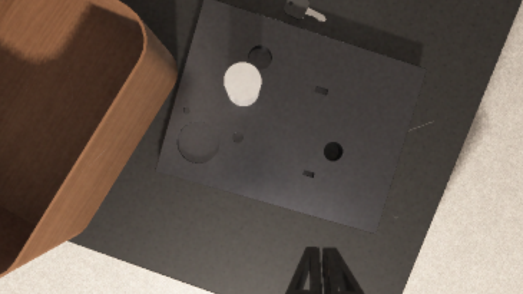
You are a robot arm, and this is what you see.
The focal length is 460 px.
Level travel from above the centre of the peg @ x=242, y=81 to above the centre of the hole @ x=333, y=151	9.9 centimetres
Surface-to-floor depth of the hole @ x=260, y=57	1.4 centimetres
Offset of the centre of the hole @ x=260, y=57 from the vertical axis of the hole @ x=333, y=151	10.8 centimetres
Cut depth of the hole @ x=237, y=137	0.5 centimetres
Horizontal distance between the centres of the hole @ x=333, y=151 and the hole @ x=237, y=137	8.9 centimetres
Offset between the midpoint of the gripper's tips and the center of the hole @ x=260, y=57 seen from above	11.4 centimetres
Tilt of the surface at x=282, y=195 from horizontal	0°
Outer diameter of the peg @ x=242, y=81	2.9 centimetres
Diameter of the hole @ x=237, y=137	1.0 centimetres
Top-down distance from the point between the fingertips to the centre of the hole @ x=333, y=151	6.2 centimetres
